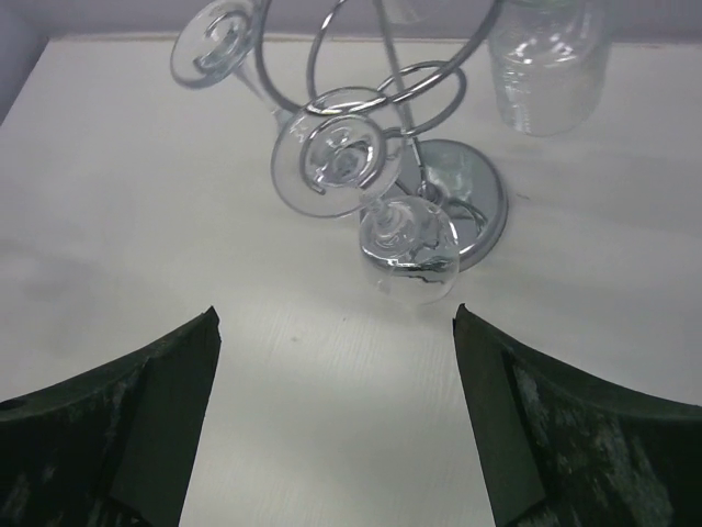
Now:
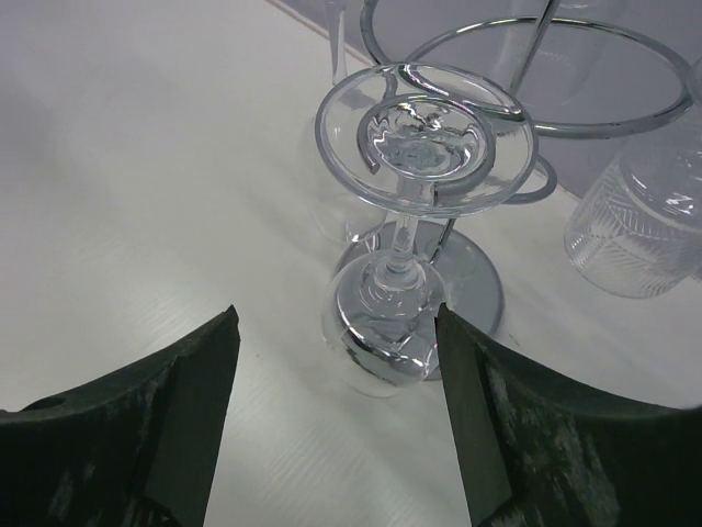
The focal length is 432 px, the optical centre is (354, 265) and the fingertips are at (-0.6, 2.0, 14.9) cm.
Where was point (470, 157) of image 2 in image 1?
[372, 149]
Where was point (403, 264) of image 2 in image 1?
[385, 215]
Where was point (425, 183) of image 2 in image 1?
[353, 186]
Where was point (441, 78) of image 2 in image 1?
[333, 102]
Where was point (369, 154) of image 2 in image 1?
[316, 186]
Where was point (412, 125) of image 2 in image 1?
[332, 149]
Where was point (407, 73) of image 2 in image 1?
[311, 110]
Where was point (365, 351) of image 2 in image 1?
[418, 271]
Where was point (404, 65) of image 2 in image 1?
[307, 106]
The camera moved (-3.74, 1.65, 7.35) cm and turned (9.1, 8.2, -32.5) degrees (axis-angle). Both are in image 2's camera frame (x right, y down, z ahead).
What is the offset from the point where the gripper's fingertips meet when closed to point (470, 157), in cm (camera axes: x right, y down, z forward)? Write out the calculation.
Match in image 1: (372, 149)
Lens distortion: small
Corrected for the turn = (372, 149) rotated by (-9.1, -8.2, 32.5) degrees = (353, 227)
Parallax in x = 353 − 470 = -117 px
Pixels from centre = 353 − 354 = -1 px
Depth = (focal length × move right − pixels from centre × move ahead) ÷ parallax = (432 × (-3.74) − (-1) × 7.35) ÷ (-117) = (-1615.68 − (-7.35)) ÷ (-117) = -1608.33 ÷ (-117) = 13.7 cm
Right of the camera = (x − centre x) × depth ÷ focal length = (470 − 354) × 13.7 ÷ 432 = 3.7 cm
Down from the camera = (y − centre y) × depth ÷ focal length = (157 − 265) × 13.7 ÷ 432 = -3.4 cm
Offset = (right, down, depth) − fingertips = (3.7, -3.4, 13.7) − (-0.6, 2.0, 14.9) = (4.3, -5.4, -1.2) cm
Between the fingers? no
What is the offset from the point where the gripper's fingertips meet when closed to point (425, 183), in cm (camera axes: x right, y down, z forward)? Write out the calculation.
Match in image 1: (353, 186)
Lens distortion: small
Corrected for the turn = (353, 186) rotated by (-9.1, -8.2, 32.5) degrees = (318, 246)
Parallax in x = 318 − 425 = -107 px
Pixels from centre = 318 − 354 = -36 px
Depth = (focal length × move right − pixels from centre × move ahead) ÷ parallax = (432 × (-3.74) − (-36) × 7.35) ÷ (-107) = (-1615.68 − (-264.6)) ÷ (-107) = -1351.08 ÷ (-107) = 12.6 cm
Right of the camera = (x − centre x) × depth ÷ focal length = (425 − 354) × 12.6 ÷ 432 = 2.1 cm
Down from the camera = (y − centre y) × depth ÷ focal length = (183 − 265) × 12.6 ÷ 432 = -2.4 cm
Offset = (right, down, depth) − fingertips = (2.1, -2.4, 12.6) − (-0.6, 2.0, 14.9) = (2.7, -4.4, -2.3) cm
Between the fingers? no
